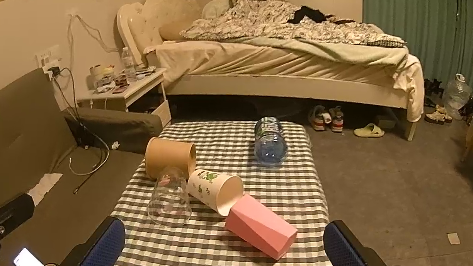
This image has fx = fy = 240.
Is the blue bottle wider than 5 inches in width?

no

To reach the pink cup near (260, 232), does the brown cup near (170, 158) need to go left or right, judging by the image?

right

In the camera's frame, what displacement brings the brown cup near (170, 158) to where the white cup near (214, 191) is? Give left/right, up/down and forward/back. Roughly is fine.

right 3 inches, then down 2 inches, then back 3 inches

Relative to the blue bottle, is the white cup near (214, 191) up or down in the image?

down

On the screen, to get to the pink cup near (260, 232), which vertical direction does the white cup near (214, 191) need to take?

down

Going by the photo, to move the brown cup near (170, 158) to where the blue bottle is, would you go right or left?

right

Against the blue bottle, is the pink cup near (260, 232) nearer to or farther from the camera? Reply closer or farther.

closer

